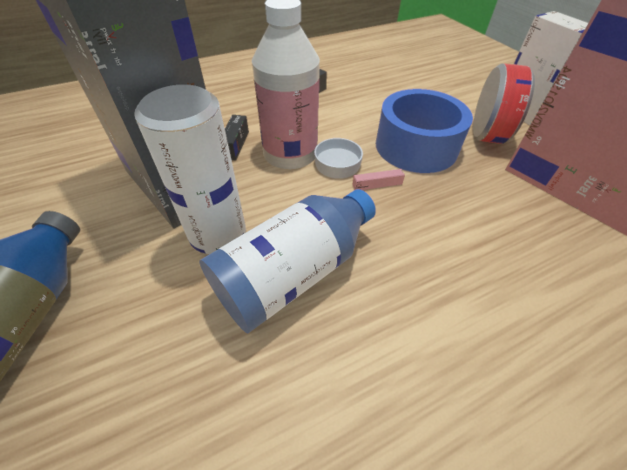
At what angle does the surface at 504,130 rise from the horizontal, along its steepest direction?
80°
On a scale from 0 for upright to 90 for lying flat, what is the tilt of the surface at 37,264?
35°
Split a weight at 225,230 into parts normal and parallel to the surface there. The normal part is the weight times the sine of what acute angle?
0°
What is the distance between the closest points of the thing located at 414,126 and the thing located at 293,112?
2.8 inches
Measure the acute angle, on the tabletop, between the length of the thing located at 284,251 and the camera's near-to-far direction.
48°
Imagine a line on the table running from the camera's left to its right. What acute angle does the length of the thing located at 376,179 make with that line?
12°
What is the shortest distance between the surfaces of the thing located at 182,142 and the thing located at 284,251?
0.9 inches
